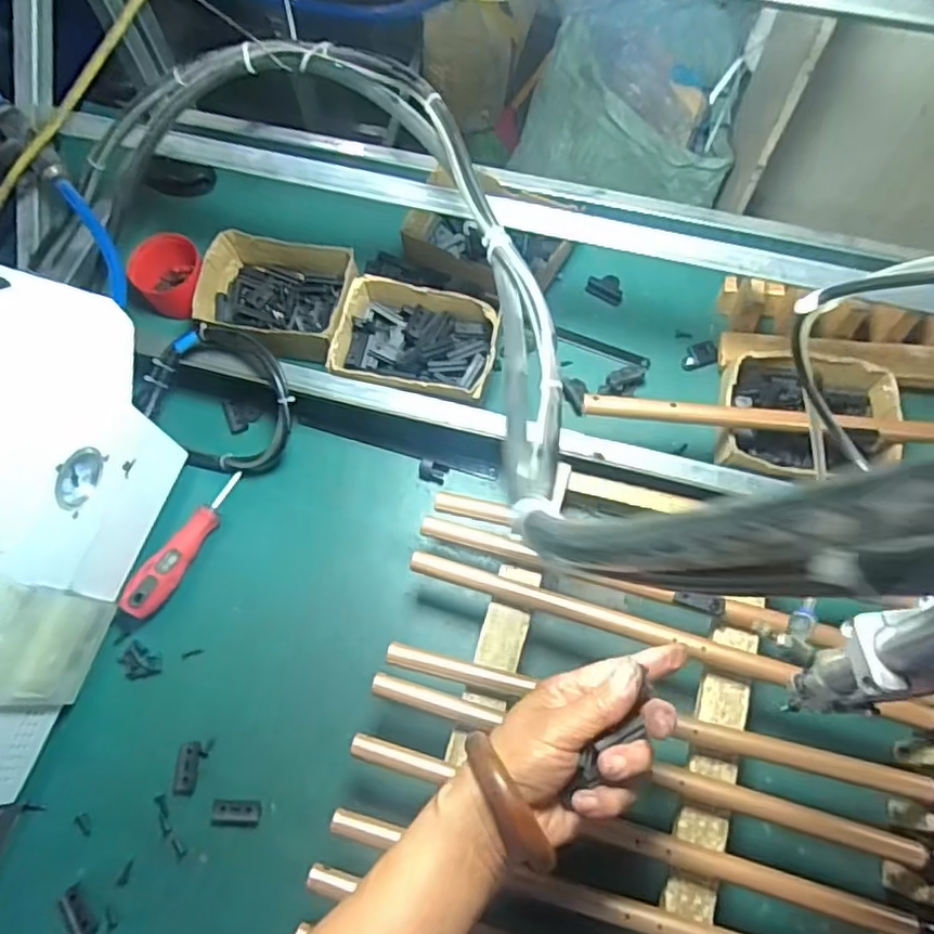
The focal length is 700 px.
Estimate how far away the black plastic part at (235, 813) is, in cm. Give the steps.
Opposite edges: (211, 812), (261, 814)
Physical size across the view: about 3.8 cm
Apparent size = sqrt((261 - 211)^2 + (814 - 812)^2) = 50 px
Depth = focal length * physical size / apparent size = 700 * 3.8 / 50 = 53.2 cm
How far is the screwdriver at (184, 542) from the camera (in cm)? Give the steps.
Opposite edges: (241, 473), (120, 614)
Physical size across the view: about 15.8 cm
Apparent size = sqrt((241 - 120)^2 + (614 - 473)^2) = 186 px
Depth = focal length * physical size / apparent size = 700 * 15.8 / 186 = 59.5 cm
